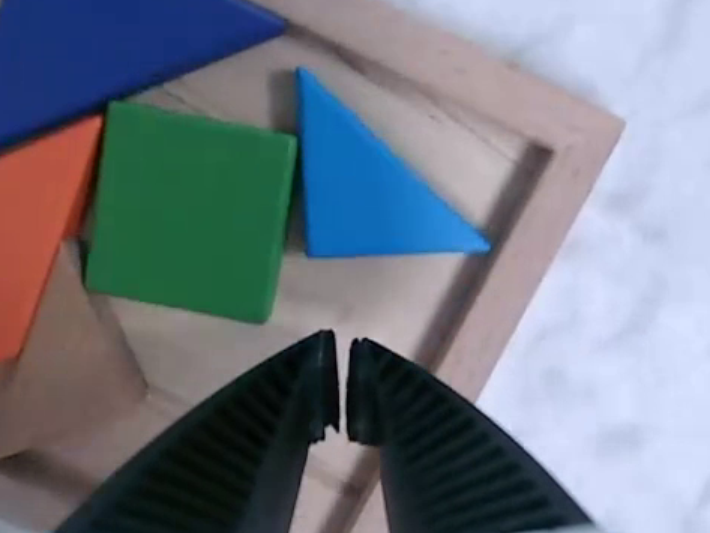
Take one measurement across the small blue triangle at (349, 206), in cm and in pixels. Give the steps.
Actual size: about 2.4 cm
Edges: (306, 252), (397, 155)
Size in pixels = sqrt((397 - 306)^2 + (252 - 155)^2) = 133 px
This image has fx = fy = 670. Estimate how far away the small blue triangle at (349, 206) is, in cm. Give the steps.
Depth = focal length * actual size / size in pixels = 670 * 2.4 / 133 = 12.1 cm
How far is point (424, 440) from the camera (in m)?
0.098
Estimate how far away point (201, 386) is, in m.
0.138
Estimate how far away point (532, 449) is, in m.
0.141
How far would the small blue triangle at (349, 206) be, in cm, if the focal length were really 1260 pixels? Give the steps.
Depth = focal length * actual size / size in pixels = 1260 * 2.4 / 133 = 22.7 cm
